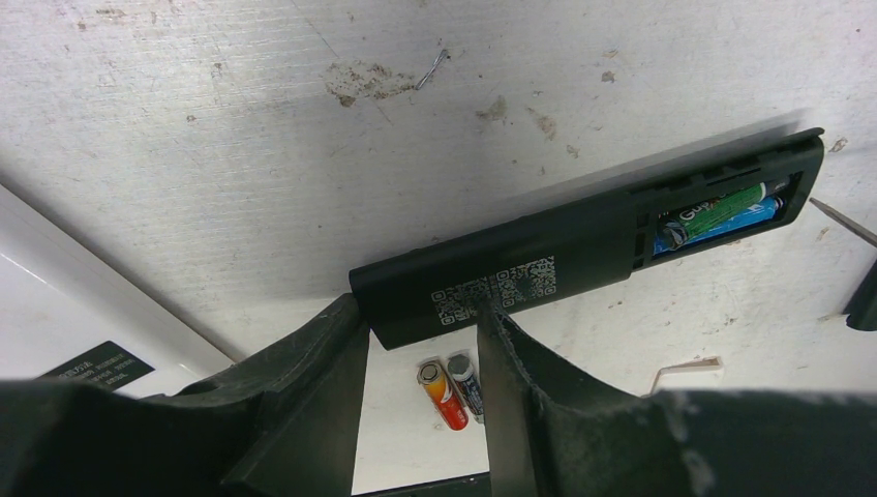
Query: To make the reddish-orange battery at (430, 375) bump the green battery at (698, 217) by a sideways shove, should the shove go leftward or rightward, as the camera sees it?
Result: rightward
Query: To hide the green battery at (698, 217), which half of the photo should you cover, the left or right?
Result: right
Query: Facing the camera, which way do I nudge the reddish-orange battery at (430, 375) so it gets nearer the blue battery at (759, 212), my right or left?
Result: left
